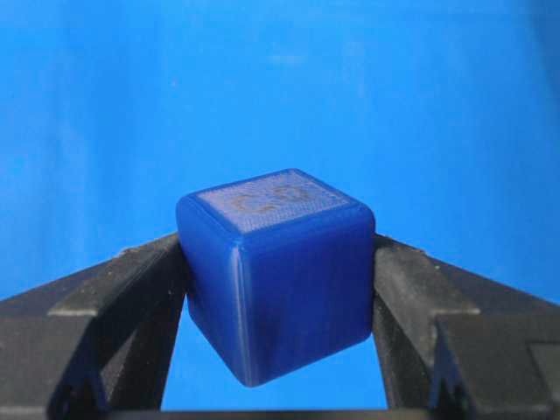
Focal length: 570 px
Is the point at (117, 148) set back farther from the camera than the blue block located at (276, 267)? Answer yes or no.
Yes
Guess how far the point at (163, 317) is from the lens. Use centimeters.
It's 13.1 centimetres away.
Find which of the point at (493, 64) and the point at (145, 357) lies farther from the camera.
The point at (493, 64), by depth.
